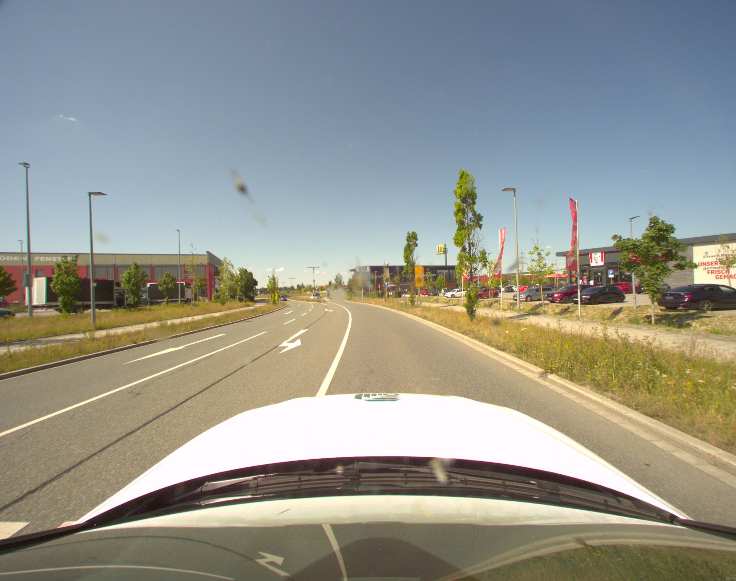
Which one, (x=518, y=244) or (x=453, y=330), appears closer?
(x=453, y=330)

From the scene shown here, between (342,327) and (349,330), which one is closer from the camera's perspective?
(349,330)

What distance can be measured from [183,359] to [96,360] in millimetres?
2934

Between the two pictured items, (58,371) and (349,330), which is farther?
(349,330)

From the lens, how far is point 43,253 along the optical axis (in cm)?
5787

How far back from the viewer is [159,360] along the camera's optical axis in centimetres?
690

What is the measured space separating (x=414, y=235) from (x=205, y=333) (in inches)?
635

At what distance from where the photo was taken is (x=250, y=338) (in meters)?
9.92

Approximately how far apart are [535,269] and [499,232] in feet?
15.5

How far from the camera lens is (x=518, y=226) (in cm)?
1604

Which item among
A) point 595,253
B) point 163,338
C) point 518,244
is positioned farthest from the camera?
point 595,253

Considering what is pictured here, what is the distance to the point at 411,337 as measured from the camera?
931cm

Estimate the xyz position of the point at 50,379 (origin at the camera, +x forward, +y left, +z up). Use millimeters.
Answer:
(5709, 6687, -1856)

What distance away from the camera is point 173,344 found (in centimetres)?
975

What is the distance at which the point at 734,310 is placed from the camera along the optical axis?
564 inches

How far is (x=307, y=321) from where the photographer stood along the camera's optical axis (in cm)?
1532

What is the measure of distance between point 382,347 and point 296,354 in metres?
2.33

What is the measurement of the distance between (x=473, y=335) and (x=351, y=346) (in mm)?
3848

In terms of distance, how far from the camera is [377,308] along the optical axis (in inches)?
1026

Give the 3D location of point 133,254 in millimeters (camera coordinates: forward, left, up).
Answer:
(63187, 54923, 7765)

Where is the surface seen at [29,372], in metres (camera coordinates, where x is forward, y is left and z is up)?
(6.48, 8.10, -1.96)

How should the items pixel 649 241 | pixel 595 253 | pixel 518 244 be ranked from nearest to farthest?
pixel 649 241, pixel 518 244, pixel 595 253

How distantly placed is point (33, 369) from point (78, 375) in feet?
6.28
